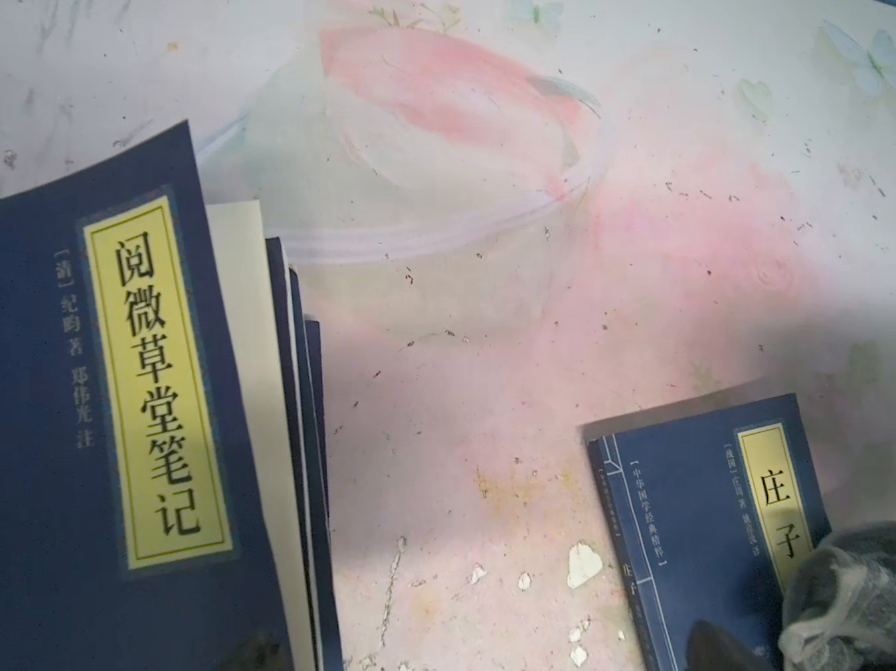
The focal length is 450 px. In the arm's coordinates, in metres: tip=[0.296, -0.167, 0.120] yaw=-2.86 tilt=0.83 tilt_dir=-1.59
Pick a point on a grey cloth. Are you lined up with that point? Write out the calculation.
Grey cloth: at (873, 585)
Spot straight below the gripper: (408, 584)
Error right in the image: about 0.187 m
Error up in the image: about -0.001 m
Image right, in the arm's axes = (cos(yaw), sin(yaw)) = (cos(-2.86), sin(-2.86)) = (-0.961, -0.278)
Image up, in the arm's axes = (-sin(yaw), cos(yaw)) = (0.278, -0.961)
Move = error right * image right + error up * image up = 0.187 * (-0.961, -0.278) + (-0.001) * (0.278, -0.961) = (-0.180, -0.051) m
Goal = tip + move = (0.296, -0.167) + (-0.180, -0.051) = (0.116, -0.218) m
Distance to move = sqrt((-0.180)^2 + (-0.051)^2) = 0.187 m
Lined up (within 0.02 m)? 0.187 >= 0.02, so no
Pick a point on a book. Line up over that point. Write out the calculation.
Book: at (705, 482)
Spot straight below the gripper: (408, 584)
Error right in the image: about 0.145 m
Error up in the image: about 0.041 m
Image right, in the arm's axes = (cos(yaw), sin(yaw)) = (cos(-2.86), sin(-2.86)) = (-0.961, -0.278)
Image up, in the arm's axes = (-sin(yaw), cos(yaw)) = (0.278, -0.961)
Move = error right * image right + error up * image up = 0.145 * (-0.961, -0.278) + 0.041 * (0.278, -0.961) = (-0.128, -0.080) m
Goal = tip + move = (0.296, -0.167) + (-0.128, -0.080) = (0.168, -0.247) m
Distance to move = sqrt((-0.128)^2 + (-0.080)^2) = 0.151 m
Lined up before moving (within 0.02 m)? 0.151 >= 0.02, so no
